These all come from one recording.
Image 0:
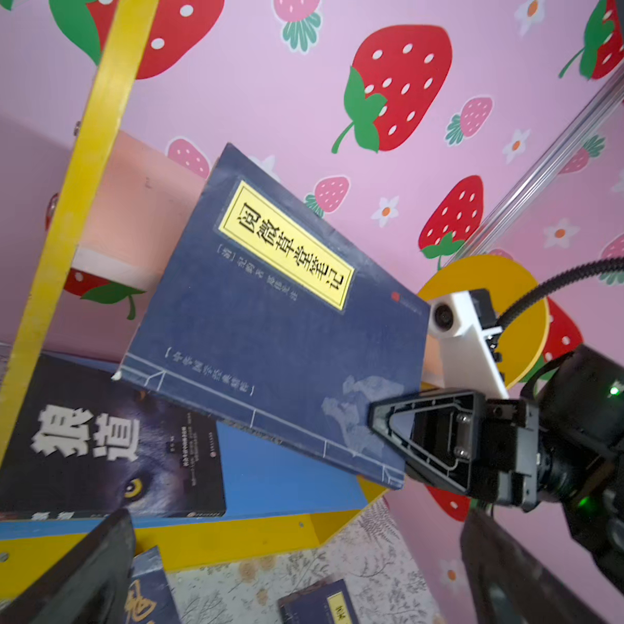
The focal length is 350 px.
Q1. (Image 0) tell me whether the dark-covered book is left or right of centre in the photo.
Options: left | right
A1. left

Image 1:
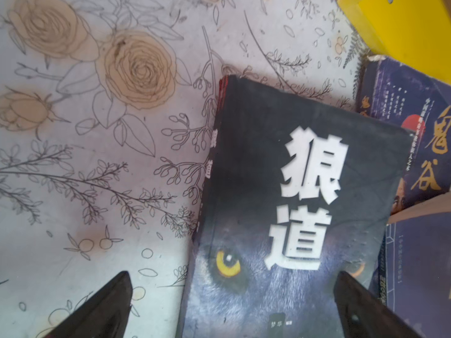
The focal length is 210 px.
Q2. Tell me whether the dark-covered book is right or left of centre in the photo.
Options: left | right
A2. right

